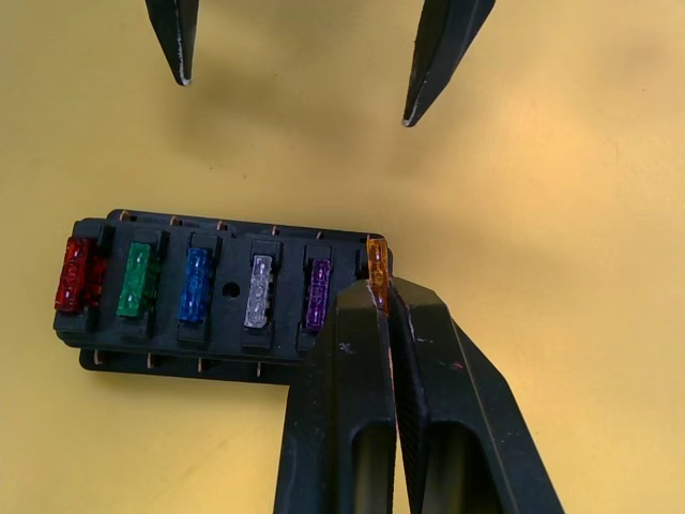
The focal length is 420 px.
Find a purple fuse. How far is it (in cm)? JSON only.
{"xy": [319, 299], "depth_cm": 11.0}
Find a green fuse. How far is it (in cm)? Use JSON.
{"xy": [139, 291], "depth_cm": 10.2}
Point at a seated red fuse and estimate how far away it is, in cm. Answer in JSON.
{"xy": [79, 288], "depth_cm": 10.2}
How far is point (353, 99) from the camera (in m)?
0.153
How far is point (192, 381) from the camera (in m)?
0.128
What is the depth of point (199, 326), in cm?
10.3
